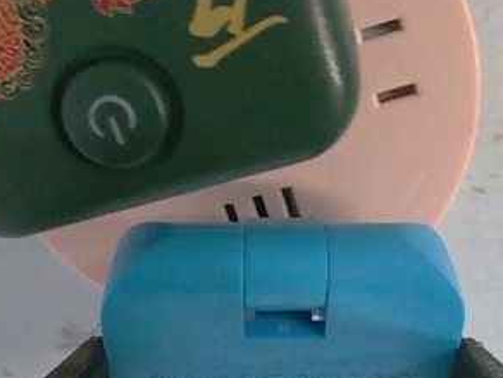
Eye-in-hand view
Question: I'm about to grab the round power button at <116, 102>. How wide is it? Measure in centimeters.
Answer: 1.3 cm

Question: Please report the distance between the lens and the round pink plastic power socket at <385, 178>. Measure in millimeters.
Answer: 154 mm

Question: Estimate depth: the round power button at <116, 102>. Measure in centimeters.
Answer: 8.6 cm

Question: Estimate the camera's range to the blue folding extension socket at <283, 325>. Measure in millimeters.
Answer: 133 mm

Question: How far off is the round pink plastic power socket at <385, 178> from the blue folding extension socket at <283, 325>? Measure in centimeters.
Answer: 4.1 cm

